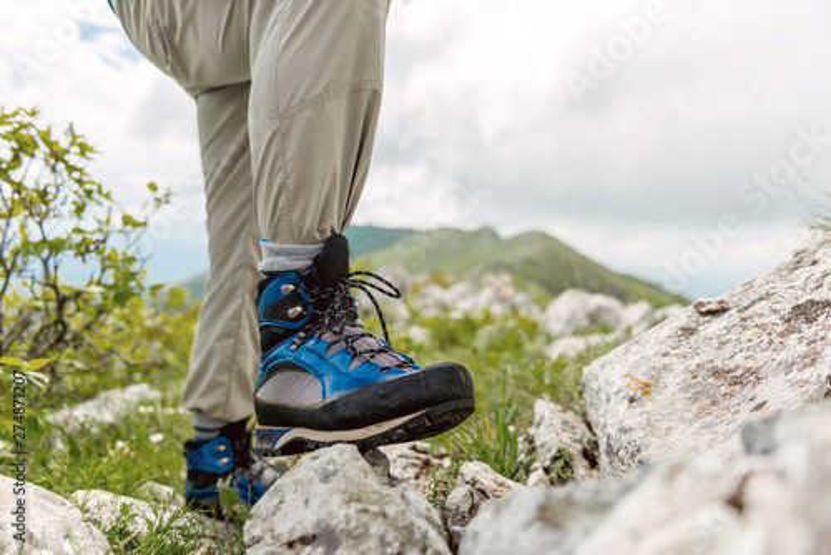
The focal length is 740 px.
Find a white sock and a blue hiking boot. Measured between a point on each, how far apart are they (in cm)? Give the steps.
White sock: at (286, 256), depth ≈ 82.8 cm
Blue hiking boot: at (343, 368), depth ≈ 79.1 cm
Gap in the image plane ≈ 13.7 cm
Depth gap = 82.8 - 79.1 = 3.7 cm
Total distance = √(gap in the image plane² + depth gap²) = √(13.7² + 3.7²) = 14.2 cm
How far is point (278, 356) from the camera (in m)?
0.846
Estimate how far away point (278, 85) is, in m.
0.791
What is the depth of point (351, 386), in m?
0.772
